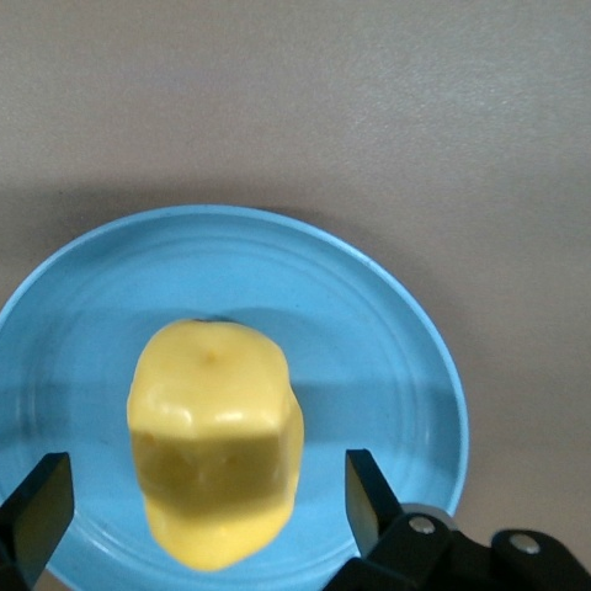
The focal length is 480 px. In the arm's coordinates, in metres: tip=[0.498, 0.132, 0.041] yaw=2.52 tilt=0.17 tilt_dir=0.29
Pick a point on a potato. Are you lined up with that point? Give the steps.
Potato: at (211, 424)
Where the gripper would land: (211, 466)
Error right in the image ≈ 0.000 m
Error up in the image ≈ 0.014 m
Image right, in the arm's axes = (cos(yaw), sin(yaw)) = (cos(2.52), sin(2.52)) = (-0.813, 0.582)
Image up, in the arm's axes = (-sin(yaw), cos(yaw)) = (-0.582, -0.813)
Move = error right × image right + error up × image up = 0.000 × (-0.813, 0.582) + 0.014 × (-0.582, -0.813) = (-0.008, -0.011) m
Target = tip + move = (0.498, 0.132) + (-0.008, -0.011) = (0.490, 0.121) m
Length of the move = √((-0.008)² + (-0.011)²) = 0.014 m
Lined up (within 0.02 m)? 0.014 < 0.02, so yes
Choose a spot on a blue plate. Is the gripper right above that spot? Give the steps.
Blue plate: at (363, 321)
Where the gripper would land: (211, 466)
Error right in the image ≈ 0.056 m
Error up in the image ≈ 0.042 m
Image right, in the arm's axes = (cos(yaw), sin(yaw)) = (cos(2.52), sin(2.52)) = (-0.813, 0.582)
Image up, in the arm's axes = (-sin(yaw), cos(yaw)) = (-0.582, -0.813)
Move = error right × image right + error up × image up = 0.056 × (-0.813, 0.582) + 0.042 × (-0.582, -0.813) = (-0.070, -0.002) m
Target = tip + move = (0.498, 0.132) + (-0.070, -0.002) = (0.428, 0.130) m
Length of the move = √((-0.070)² + (-0.002)²) = 0.070 m
Lined up (within 0.02 m)? 0.070 ≥ 0.02, so no
